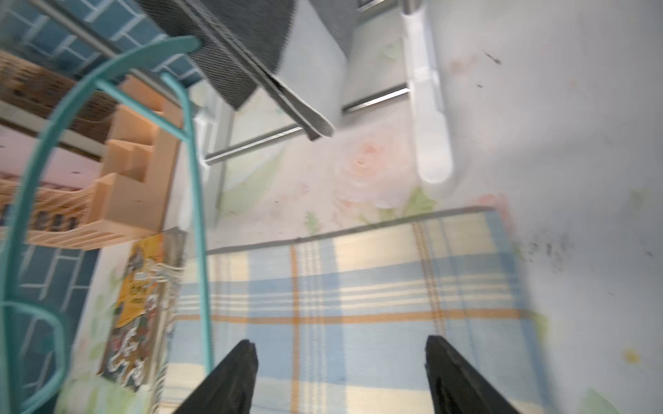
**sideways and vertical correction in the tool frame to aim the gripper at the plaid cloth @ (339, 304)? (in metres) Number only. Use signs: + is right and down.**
[0.004, 0.115]

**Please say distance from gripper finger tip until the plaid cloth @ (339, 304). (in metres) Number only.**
0.176

